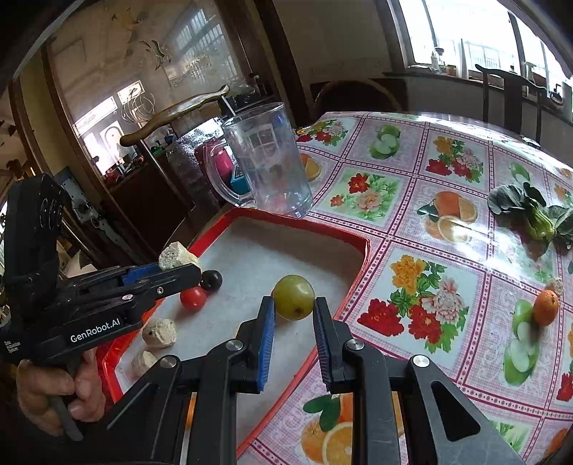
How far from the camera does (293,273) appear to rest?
9.16 inches

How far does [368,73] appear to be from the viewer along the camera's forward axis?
1.118m

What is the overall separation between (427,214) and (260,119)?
22.3cm

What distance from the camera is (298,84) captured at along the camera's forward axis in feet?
4.452

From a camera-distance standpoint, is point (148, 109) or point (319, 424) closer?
point (319, 424)

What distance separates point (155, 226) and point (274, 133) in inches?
42.77

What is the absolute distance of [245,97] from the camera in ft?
3.705

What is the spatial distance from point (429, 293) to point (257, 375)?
0.174 metres

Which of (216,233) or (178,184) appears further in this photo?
(178,184)

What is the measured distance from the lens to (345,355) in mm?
75

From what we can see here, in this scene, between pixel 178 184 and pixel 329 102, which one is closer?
pixel 178 184

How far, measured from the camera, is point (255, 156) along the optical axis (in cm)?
23.9

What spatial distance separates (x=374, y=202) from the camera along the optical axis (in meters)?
0.275

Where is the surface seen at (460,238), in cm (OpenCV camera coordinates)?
(19.0, -0.8, 19.6)

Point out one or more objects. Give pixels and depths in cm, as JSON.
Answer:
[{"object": "table", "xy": [447, 171], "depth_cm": 25.1}]

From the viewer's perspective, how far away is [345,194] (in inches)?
12.01

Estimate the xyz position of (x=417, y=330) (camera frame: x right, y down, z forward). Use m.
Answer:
(0.106, 0.071, 0.155)

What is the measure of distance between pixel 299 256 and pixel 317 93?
1769mm
